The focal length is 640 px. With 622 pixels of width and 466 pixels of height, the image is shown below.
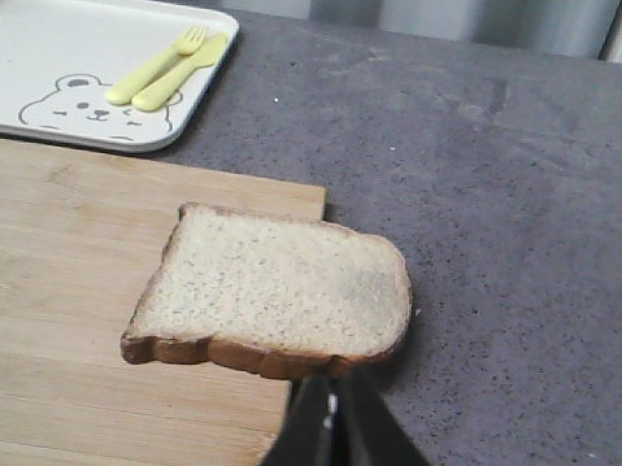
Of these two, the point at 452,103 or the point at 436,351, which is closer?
the point at 436,351

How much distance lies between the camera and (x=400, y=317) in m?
0.329

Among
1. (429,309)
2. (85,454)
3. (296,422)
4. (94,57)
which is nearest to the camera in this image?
(296,422)

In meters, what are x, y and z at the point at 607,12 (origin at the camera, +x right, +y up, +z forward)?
(0.318, 0.237, 0.688)

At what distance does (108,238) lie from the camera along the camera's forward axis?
1.251 ft

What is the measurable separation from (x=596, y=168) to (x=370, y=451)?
1.654 feet

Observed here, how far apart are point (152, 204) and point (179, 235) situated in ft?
0.188

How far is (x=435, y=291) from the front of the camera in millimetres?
393

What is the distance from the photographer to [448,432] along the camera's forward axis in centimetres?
31.5

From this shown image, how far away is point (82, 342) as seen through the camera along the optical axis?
1.051 feet

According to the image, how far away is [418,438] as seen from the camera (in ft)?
1.022

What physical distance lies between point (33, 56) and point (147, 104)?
0.439 ft

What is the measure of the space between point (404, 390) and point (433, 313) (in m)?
0.062

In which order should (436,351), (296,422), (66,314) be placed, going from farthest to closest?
(436,351)
(66,314)
(296,422)

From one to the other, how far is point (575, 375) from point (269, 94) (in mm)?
353

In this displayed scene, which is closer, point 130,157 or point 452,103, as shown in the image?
point 130,157

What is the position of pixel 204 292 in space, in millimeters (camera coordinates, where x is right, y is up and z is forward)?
(-55, -31, 330)

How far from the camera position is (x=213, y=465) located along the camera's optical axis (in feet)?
0.903

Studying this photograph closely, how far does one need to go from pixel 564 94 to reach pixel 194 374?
487 mm

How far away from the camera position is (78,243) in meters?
0.375

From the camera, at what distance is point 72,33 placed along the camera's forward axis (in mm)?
617

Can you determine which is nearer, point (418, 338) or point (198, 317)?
point (198, 317)

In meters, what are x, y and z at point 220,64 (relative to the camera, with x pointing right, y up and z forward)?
(-0.082, 0.153, 0.588)
